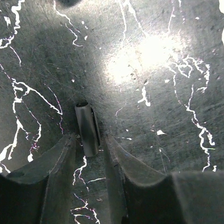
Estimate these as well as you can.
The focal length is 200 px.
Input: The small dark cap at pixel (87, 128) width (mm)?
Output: Somewhere near 14 millimeters.
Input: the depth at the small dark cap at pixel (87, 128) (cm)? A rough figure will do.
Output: Depth: 15 centimeters.
